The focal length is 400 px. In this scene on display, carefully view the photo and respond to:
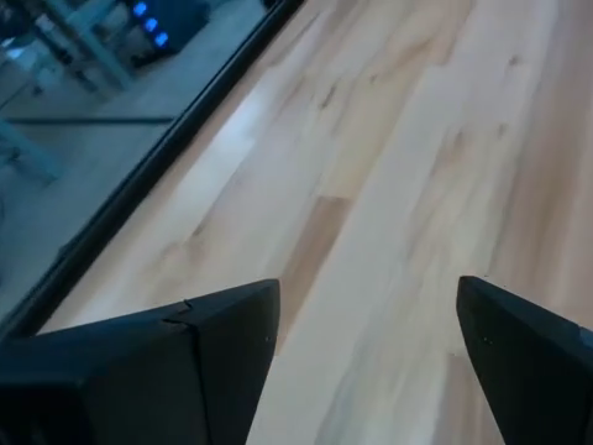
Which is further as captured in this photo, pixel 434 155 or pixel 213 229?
pixel 213 229

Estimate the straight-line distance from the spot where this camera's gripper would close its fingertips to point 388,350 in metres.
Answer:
0.112

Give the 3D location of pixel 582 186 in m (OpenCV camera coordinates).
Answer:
(0.160, -0.021, 0.210)

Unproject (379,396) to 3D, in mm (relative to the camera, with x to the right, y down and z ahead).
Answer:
(41, 86, 194)

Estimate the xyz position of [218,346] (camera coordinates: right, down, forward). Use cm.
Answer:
(-1.3, 2.1, 6.9)

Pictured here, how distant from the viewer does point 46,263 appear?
2067 mm

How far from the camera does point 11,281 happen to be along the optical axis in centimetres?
211.9

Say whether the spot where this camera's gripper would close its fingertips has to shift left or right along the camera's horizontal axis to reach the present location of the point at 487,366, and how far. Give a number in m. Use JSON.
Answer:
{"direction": "right", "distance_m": 0.023}

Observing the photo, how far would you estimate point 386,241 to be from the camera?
0.248 m

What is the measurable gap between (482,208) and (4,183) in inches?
137.78

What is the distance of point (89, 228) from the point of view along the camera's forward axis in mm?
385

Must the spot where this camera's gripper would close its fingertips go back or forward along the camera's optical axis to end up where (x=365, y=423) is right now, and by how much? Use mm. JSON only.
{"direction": "forward", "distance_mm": 81}

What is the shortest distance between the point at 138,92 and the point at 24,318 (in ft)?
9.487

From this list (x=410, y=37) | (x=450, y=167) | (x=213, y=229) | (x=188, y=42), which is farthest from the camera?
(x=188, y=42)

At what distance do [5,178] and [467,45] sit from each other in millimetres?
3478

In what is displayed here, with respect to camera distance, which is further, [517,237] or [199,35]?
[199,35]

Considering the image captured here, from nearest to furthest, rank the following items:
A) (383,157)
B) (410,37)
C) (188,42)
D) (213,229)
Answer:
(383,157)
(213,229)
(410,37)
(188,42)

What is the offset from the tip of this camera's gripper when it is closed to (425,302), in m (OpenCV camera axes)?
(0.051, 0.023, 0.104)

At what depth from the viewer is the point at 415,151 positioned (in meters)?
0.283

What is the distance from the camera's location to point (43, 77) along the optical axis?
3981 mm

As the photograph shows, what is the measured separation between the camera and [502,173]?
0.238 m

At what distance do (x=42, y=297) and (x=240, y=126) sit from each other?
23.3 cm

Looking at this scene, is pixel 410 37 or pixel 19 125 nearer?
pixel 410 37

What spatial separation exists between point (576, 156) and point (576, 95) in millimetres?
55

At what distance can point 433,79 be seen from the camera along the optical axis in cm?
32.4

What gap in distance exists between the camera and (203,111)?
45.0cm

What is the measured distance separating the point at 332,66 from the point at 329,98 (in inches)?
2.13
